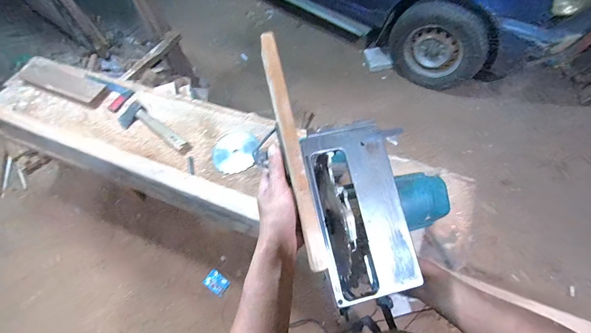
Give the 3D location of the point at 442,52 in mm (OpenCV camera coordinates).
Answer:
(1004, -777, 1957)

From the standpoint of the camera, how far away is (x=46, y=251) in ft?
5.041

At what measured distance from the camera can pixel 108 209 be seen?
1618 millimetres

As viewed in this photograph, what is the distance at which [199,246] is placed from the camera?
146.6cm

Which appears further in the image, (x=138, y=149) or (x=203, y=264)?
(x=203, y=264)

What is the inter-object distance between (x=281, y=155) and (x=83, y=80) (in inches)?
53.44

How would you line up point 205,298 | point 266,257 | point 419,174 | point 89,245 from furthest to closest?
1. point 89,245
2. point 205,298
3. point 419,174
4. point 266,257

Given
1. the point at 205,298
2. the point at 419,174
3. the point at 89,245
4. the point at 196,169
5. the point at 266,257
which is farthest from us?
the point at 89,245

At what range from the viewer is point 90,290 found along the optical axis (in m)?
1.458

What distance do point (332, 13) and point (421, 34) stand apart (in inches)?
30.81

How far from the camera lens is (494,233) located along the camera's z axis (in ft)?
4.948

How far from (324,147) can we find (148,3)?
167.9 cm

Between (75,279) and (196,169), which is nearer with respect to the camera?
(196,169)

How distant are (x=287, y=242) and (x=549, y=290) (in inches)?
67.85

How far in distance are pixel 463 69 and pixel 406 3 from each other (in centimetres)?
59.3

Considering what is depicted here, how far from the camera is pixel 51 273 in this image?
1.499 m

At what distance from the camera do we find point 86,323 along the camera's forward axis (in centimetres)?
138.6

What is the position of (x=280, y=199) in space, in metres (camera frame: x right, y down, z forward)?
(-0.018, 0.042, 0.361)

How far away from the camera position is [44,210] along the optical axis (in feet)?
5.209

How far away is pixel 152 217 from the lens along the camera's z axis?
4.896 ft

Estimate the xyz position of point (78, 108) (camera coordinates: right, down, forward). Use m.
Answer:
(-0.942, -0.252, 1.247)

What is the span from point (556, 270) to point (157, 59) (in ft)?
8.162

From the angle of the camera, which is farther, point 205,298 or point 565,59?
point 565,59
